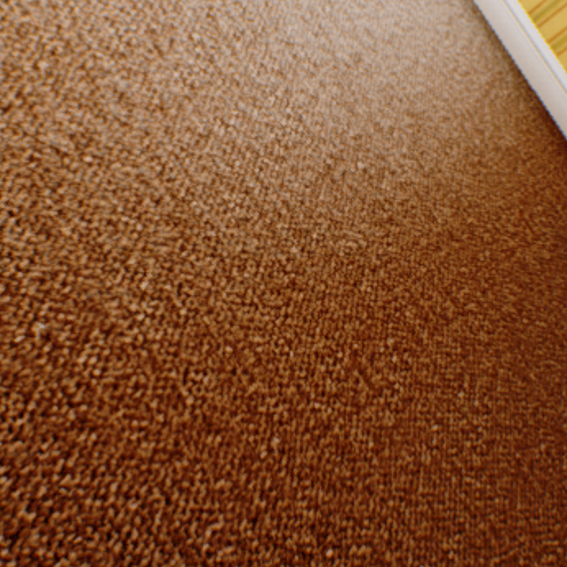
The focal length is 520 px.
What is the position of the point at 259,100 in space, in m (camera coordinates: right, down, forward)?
(-0.07, -0.58, 1.60)

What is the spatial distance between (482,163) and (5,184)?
1714 millimetres

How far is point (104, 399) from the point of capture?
114 cm

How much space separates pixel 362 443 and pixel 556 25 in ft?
6.89

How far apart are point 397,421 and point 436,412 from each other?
0.51ft

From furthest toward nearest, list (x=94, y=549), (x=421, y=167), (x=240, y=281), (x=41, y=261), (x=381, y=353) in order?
(x=421, y=167) > (x=381, y=353) > (x=240, y=281) > (x=41, y=261) > (x=94, y=549)

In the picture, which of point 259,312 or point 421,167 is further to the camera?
point 421,167

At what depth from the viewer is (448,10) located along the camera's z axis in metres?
2.33

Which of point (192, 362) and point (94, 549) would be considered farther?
point (192, 362)

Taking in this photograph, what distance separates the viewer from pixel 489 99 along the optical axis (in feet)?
7.40

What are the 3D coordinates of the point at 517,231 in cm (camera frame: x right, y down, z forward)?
(92, -21, 204)

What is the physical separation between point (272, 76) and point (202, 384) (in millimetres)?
1007

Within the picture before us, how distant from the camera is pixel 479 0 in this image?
2455mm

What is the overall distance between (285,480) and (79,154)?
92 centimetres

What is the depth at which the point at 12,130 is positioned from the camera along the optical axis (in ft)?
3.95

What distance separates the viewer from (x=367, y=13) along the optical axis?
2.01m

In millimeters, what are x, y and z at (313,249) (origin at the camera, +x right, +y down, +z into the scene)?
(90, -103, 1525)

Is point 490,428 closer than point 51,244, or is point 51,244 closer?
point 51,244

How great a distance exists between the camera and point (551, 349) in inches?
75.4

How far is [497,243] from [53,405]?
1590 millimetres

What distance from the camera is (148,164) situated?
1.35 metres

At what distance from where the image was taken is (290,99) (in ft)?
5.46

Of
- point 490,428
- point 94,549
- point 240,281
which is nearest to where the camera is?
point 94,549
